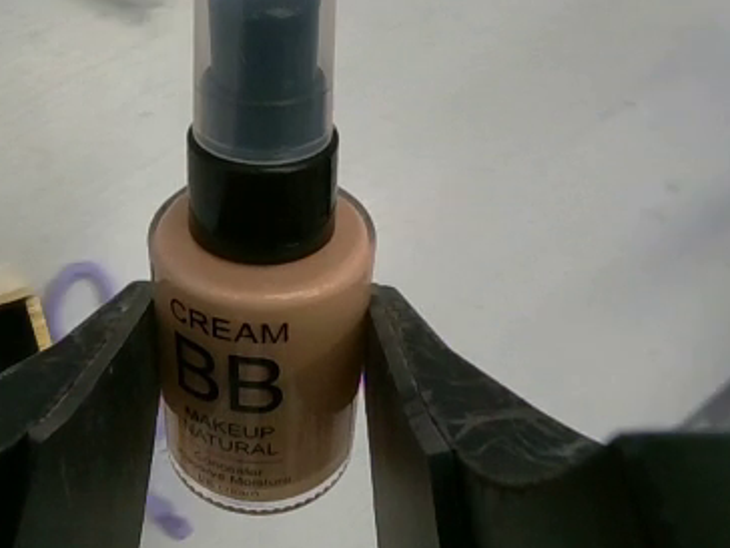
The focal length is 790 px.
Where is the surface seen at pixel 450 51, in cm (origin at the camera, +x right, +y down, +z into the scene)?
(3.6, -9.6, 33.6)

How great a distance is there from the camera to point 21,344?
0.247 meters

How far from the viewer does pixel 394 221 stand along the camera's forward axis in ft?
1.085

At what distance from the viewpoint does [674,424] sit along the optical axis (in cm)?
41.3

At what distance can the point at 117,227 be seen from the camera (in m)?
0.279

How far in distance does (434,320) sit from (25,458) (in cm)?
28.2

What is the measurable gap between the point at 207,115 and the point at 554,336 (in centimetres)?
29.1

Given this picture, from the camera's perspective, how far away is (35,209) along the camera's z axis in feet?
0.870

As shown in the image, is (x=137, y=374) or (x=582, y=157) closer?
(x=137, y=374)

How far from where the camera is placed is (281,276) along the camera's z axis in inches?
4.62

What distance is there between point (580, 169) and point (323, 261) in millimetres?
278

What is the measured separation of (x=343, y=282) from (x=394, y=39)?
0.746ft

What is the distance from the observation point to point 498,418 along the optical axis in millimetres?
86

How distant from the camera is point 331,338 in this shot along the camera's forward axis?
0.404ft

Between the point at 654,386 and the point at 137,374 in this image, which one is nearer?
the point at 137,374

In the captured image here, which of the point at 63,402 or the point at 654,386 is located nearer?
the point at 63,402

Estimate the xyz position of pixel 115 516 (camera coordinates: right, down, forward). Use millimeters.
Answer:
(-31, 30, 98)
